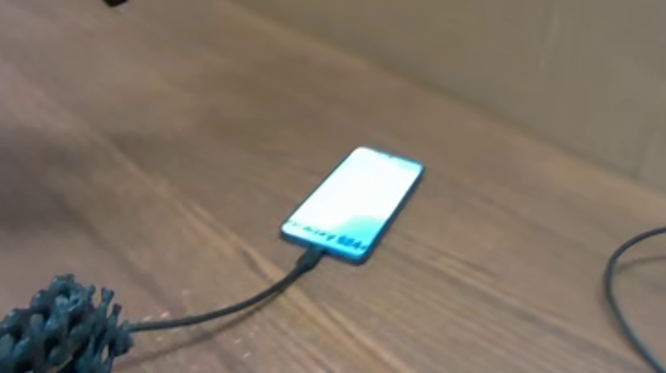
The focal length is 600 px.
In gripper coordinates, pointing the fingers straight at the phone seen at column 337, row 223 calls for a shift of 6.4 cm to the left and 22.6 cm down.
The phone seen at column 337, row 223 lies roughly 41.1 cm from the fingertips.
